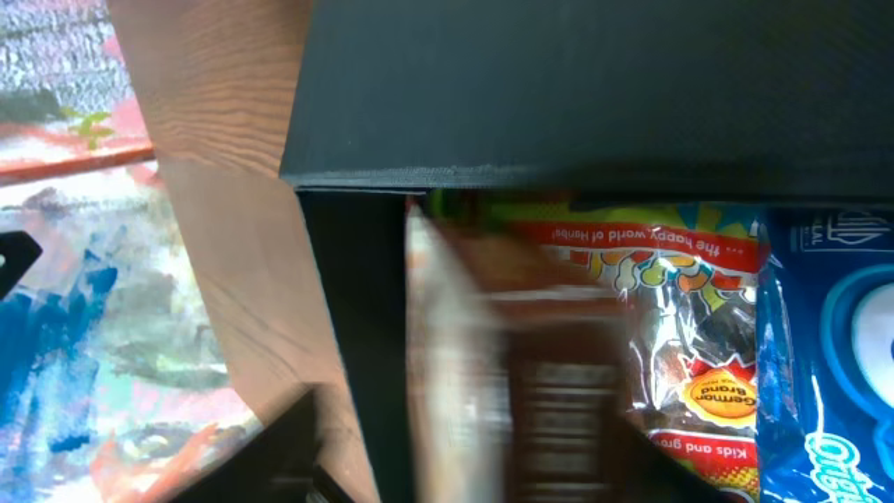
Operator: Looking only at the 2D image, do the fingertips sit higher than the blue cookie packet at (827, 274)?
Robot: No.
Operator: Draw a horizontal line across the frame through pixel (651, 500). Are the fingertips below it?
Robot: No.
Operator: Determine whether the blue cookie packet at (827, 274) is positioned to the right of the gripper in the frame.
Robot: Yes.
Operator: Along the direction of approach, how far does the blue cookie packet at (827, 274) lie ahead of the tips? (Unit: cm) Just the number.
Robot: 1.1
